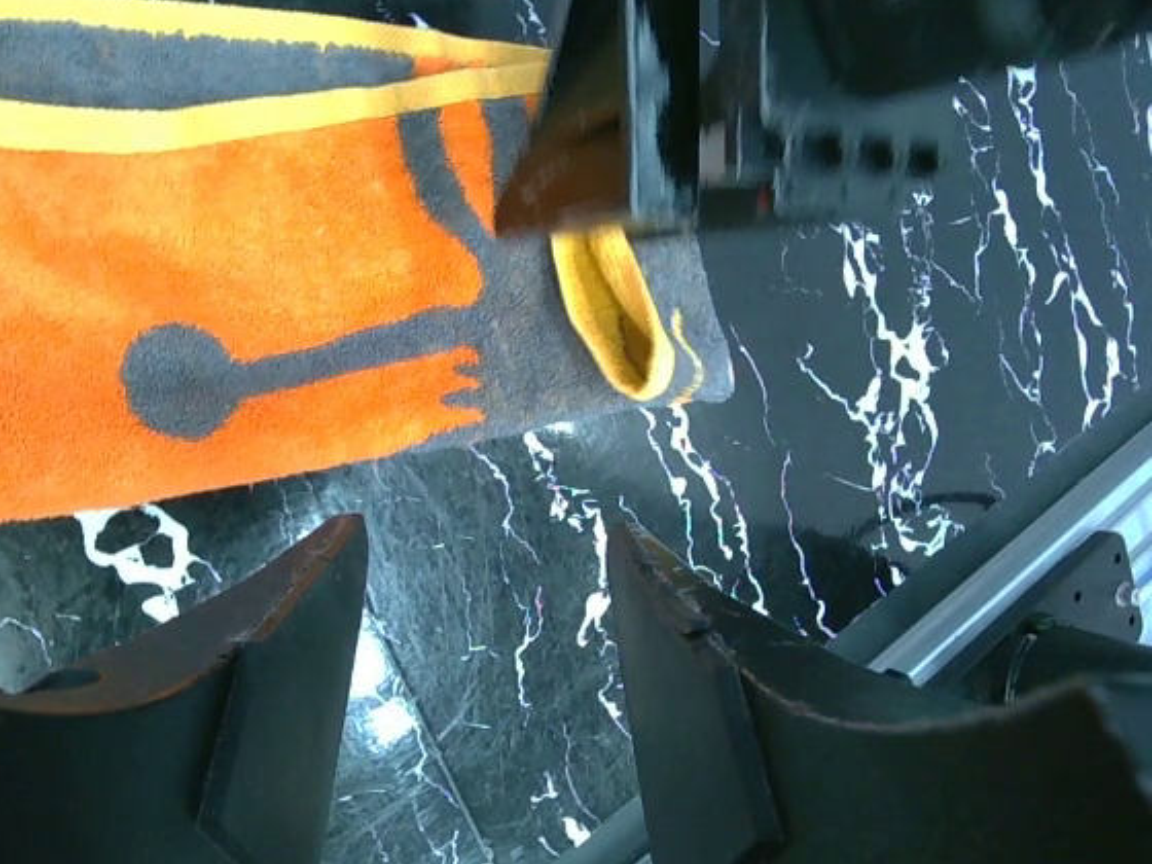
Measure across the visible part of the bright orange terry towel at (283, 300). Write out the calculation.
True size ≈ 13.7 cm
Endpoints: (283, 13), (283, 474)
Size in pixels = 474 - 13 = 461 px
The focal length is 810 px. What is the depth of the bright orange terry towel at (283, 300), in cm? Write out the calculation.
Depth = focal length · true size / size in pixels = 810 · 13.7 / 461 = 24.1 cm
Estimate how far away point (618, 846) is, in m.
0.309
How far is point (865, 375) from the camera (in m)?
0.354
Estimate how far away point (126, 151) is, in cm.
21.1
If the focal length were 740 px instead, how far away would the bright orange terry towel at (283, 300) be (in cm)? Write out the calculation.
Depth = focal length · true size / size in pixels = 740 · 13.7 / 461 = 22.0 cm
